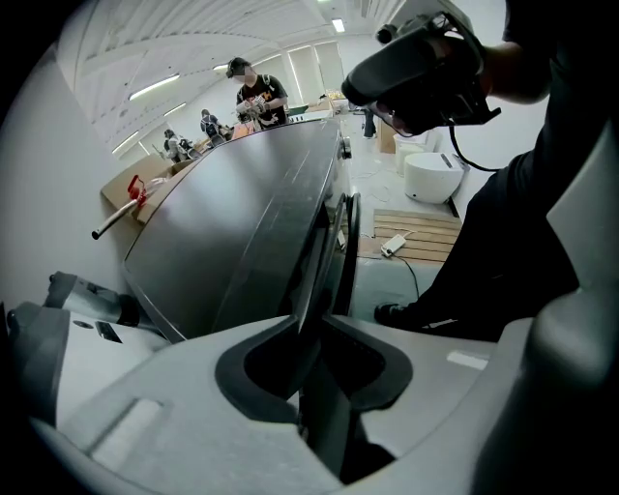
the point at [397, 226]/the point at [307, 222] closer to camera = point at [307, 222]
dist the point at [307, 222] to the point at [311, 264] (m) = 0.047
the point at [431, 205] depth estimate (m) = 1.394
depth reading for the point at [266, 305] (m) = 0.119
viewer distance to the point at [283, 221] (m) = 0.167
